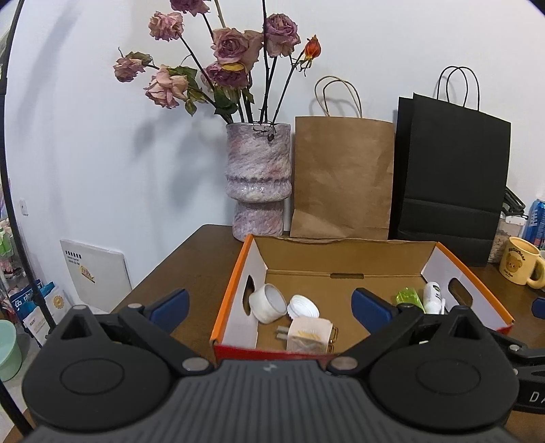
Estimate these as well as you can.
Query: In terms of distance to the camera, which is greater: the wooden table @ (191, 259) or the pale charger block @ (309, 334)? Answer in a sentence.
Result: Checking the wooden table @ (191, 259) against the pale charger block @ (309, 334), the farther from the camera turns out to be the wooden table.
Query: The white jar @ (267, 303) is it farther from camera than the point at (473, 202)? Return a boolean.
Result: false
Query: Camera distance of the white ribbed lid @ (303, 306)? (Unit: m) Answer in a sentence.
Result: The white ribbed lid @ (303, 306) sits 0.303 metres from the camera.
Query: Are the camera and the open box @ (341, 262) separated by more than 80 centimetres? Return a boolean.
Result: false
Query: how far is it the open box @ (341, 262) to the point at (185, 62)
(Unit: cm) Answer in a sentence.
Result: The open box @ (341, 262) and the point at (185, 62) sit about 57.5 centimetres from each other.
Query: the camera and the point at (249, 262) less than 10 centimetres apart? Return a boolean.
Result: false
